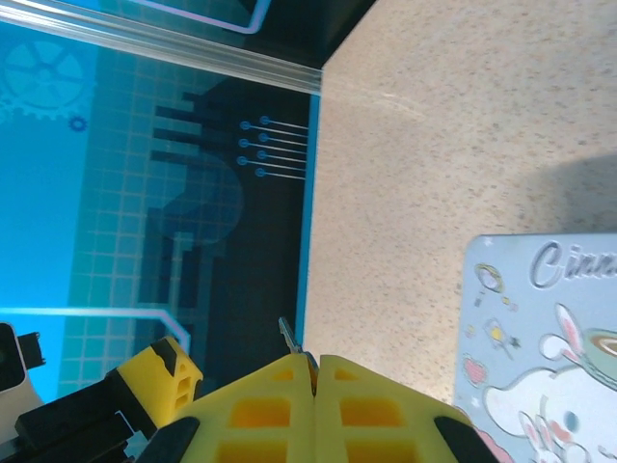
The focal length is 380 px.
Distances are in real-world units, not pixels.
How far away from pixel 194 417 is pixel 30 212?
72.5 centimetres

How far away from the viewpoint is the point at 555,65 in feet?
0.88

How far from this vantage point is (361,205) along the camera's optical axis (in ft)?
1.75

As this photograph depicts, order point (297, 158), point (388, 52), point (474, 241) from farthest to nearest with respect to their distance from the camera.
point (297, 158) > point (388, 52) > point (474, 241)

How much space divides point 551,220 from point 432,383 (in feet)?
0.61

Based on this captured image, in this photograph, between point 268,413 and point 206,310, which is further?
point 206,310

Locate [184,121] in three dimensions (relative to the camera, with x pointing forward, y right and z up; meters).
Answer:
(0.721, -0.240, 0.219)

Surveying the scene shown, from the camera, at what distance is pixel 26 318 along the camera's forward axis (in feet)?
2.03

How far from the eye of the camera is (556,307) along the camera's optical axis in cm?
17.3

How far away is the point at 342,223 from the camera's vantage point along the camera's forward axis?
58.3 cm

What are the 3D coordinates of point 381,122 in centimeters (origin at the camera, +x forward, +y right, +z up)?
(50.2, 9.5, 15.0)

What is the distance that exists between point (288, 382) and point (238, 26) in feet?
2.38

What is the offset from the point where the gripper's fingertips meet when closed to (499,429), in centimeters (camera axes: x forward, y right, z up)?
(10.3, 9.8, -6.7)

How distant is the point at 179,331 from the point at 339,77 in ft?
1.78

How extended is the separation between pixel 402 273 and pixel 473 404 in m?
0.22

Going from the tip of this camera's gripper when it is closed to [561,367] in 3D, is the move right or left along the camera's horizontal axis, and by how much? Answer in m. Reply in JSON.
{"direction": "right", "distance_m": 0.112}

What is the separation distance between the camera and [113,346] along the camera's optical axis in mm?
660

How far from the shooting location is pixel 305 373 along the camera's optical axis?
80 millimetres

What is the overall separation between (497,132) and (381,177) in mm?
187

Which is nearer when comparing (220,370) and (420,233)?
(420,233)

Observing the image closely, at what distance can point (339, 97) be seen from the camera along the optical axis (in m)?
0.65

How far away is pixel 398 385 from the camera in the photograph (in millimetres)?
75

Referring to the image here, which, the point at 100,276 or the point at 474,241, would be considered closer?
the point at 474,241

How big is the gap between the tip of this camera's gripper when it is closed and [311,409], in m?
0.03

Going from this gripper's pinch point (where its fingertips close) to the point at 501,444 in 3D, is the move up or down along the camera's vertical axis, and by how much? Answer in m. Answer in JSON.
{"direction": "down", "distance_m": 0.074}

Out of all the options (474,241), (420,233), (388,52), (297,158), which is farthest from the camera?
(297,158)

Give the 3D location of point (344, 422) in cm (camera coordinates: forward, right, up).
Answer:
(7.1, 0.7, -3.5)
